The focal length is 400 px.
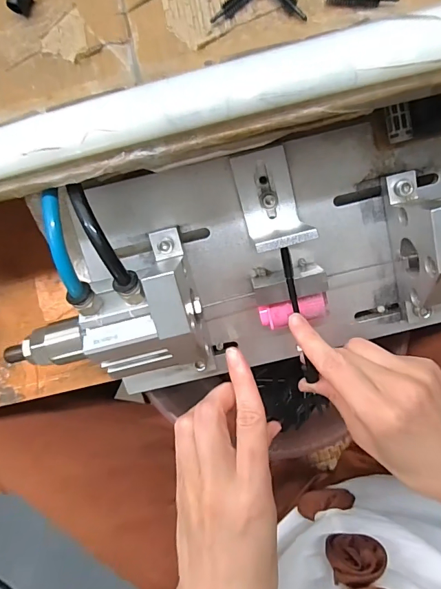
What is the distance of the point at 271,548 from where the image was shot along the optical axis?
0.722 feet

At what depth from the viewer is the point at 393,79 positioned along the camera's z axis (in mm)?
181

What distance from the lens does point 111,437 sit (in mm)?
443

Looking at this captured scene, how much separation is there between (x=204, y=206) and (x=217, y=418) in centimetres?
14.2

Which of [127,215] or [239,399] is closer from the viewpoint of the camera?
[239,399]

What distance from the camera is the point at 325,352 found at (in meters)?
0.24

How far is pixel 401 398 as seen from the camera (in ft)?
0.72

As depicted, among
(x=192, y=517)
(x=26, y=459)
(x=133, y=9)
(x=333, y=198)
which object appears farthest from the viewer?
(x=26, y=459)

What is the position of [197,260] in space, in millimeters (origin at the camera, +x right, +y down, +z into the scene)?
(-17, -26, 292)

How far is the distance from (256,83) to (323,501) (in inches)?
13.94

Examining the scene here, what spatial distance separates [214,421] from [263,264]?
0.12 metres

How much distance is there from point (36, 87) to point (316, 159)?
0.581 ft

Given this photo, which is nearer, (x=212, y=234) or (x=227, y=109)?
(x=227, y=109)

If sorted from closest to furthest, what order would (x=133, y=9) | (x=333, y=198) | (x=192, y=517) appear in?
(x=133, y=9) < (x=192, y=517) < (x=333, y=198)

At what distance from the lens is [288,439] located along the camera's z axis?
0.51 metres

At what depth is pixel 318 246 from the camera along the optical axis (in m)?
0.29

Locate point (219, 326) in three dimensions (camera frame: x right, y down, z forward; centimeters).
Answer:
(0.0, 2.4, 30.5)

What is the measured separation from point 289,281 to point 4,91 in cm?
19.6

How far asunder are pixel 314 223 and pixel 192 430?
15.9 centimetres

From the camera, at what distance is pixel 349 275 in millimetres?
291

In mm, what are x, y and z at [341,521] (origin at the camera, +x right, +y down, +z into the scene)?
(108, 200, 361)

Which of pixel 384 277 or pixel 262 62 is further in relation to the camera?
pixel 384 277

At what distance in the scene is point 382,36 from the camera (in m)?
0.17
